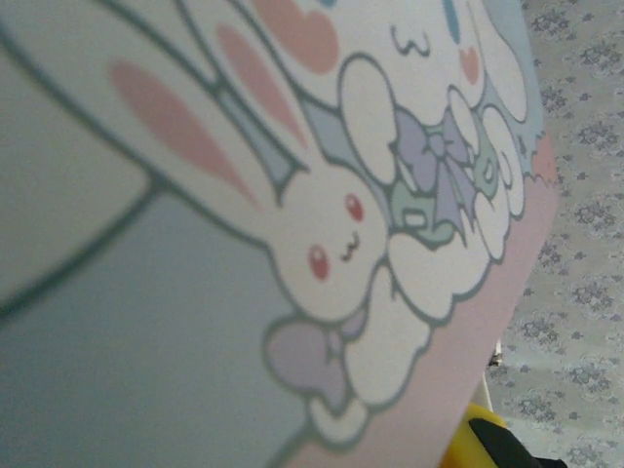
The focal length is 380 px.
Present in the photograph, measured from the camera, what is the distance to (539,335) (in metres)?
0.558

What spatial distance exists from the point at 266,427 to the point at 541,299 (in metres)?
0.617

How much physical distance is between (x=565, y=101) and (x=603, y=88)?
0.160ft

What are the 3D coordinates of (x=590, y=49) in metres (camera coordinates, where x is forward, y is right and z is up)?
(0.551, 0.409, 0.269)

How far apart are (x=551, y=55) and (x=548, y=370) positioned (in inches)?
18.46

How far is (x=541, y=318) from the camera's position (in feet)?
1.831

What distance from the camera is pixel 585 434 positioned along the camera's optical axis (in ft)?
1.757

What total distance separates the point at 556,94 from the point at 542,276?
272 millimetres

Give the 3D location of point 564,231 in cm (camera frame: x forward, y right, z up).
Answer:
(55.3, 37.1, 0.4)

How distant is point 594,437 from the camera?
0.531 m

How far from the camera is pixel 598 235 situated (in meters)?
0.539

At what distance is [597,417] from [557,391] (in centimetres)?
5.6

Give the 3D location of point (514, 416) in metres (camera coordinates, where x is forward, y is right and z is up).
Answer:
(0.566, 0.306, -0.273)

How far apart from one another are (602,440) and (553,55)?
1.830 feet

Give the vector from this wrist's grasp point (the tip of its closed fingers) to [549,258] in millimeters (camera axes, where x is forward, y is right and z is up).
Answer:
(465, 351, -2)

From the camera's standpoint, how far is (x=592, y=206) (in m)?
0.543

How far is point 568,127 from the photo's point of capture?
55.7 centimetres

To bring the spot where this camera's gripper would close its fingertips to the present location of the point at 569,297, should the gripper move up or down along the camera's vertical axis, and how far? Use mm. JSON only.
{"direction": "down", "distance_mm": 58}

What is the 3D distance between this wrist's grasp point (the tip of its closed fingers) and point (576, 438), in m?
0.638

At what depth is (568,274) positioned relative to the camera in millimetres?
549

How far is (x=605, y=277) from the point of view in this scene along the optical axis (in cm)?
53.4
